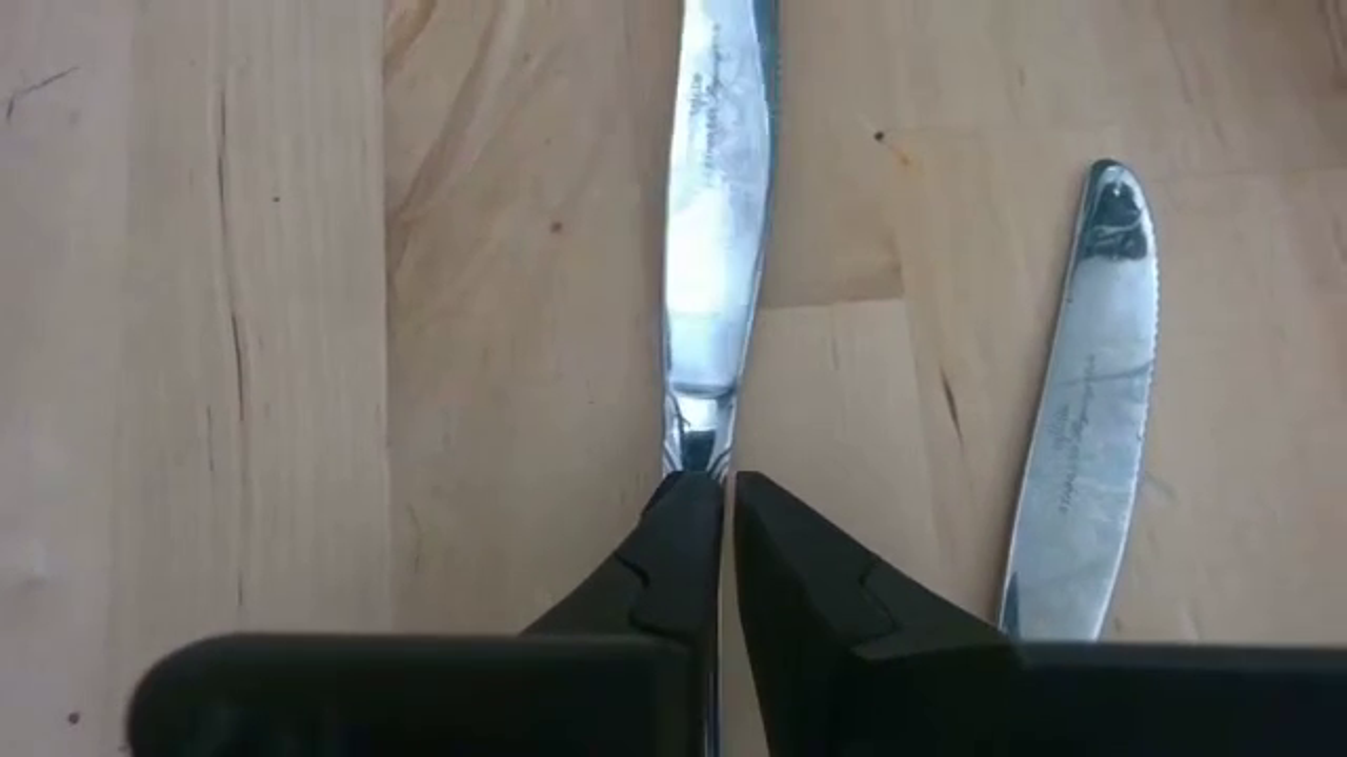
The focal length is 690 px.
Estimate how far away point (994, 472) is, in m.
0.117
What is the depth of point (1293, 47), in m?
0.133
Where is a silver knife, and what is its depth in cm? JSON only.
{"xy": [722, 146], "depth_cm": 11.9}
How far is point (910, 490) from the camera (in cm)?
11.6
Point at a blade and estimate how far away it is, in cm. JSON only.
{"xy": [1082, 469], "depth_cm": 11.7}
